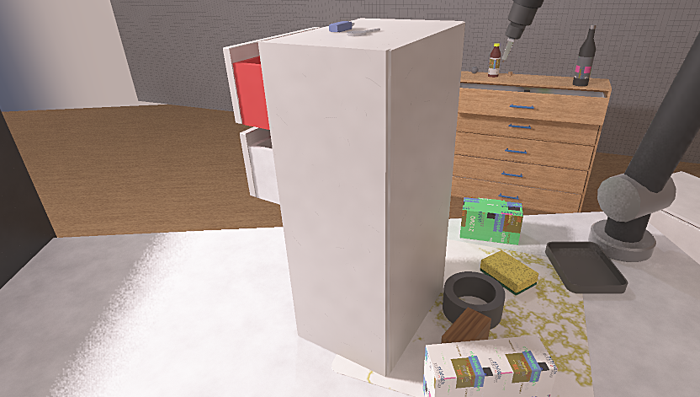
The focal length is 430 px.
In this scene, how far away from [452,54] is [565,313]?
1.698 feet

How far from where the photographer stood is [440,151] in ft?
2.13

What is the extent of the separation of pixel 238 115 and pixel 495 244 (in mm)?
654

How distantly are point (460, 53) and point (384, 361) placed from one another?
0.48m

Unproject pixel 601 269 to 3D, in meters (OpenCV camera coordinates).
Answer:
(0.522, 0.146, 0.881)

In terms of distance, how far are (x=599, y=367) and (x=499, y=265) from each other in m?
0.25

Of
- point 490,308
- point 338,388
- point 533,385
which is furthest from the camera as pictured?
point 490,308

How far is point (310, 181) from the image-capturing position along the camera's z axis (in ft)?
1.89

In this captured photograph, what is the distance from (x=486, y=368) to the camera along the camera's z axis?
0.57m

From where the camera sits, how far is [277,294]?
0.86 metres

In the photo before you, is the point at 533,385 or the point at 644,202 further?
the point at 644,202

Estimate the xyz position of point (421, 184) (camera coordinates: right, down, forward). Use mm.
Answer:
(103, -21, 611)

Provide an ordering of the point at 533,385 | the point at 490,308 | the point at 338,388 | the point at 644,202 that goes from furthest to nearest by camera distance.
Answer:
the point at 644,202
the point at 490,308
the point at 338,388
the point at 533,385

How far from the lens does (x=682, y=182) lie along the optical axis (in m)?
1.57

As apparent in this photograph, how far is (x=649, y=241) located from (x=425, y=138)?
653 millimetres

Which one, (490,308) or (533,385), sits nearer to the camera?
(533,385)

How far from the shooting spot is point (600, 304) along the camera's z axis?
79.9 cm

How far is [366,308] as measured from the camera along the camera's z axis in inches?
24.77

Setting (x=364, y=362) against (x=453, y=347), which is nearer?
(x=453, y=347)

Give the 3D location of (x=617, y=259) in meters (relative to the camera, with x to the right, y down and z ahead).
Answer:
(0.571, 0.129, 0.907)

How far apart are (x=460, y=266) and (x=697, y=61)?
544 mm

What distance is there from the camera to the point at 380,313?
2.027ft

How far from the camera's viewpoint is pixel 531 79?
243.1 cm
